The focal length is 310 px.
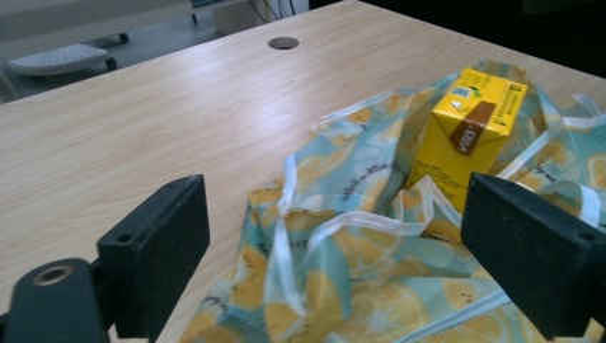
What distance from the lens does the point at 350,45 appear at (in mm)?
481

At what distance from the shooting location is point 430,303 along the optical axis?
0.18m

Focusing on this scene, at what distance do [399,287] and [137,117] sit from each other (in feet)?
1.06

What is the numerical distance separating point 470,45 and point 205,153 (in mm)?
437

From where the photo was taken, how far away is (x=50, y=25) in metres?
1.08

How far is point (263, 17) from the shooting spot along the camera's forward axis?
1521 millimetres

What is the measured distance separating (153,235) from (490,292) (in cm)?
19.2

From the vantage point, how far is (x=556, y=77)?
1.322ft

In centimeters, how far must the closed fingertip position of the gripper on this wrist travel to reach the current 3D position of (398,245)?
9.4

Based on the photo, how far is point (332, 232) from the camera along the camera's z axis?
175mm

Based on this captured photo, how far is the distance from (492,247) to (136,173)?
0.29 meters

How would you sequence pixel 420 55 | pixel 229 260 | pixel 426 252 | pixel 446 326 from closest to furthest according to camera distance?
pixel 446 326
pixel 426 252
pixel 229 260
pixel 420 55

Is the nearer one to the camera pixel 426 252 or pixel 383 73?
pixel 426 252

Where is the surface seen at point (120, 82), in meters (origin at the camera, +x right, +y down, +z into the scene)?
(-0.240, -0.118, 0.406)

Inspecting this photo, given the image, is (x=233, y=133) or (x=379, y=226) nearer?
(x=379, y=226)

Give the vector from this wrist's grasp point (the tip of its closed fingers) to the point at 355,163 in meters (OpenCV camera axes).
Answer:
(0.024, -0.013, 0.087)

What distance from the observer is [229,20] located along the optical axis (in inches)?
69.38

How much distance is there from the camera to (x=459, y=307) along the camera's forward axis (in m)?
0.18

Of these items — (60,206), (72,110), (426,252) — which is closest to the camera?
(426,252)

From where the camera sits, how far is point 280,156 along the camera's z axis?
30.3 cm

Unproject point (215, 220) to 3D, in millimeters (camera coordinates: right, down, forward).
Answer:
(-71, 39, 250)

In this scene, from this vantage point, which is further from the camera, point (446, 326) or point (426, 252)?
point (426, 252)

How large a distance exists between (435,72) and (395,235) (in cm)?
32.1

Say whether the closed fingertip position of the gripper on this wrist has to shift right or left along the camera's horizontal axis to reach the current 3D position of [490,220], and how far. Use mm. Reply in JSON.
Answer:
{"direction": "right", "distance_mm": 41}

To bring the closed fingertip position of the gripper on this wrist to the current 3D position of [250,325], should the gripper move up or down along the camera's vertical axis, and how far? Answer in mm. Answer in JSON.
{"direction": "down", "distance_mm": 75}

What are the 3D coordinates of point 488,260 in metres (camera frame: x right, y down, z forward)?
(0.051, 0.025, 0.085)

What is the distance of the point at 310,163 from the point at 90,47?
1805mm
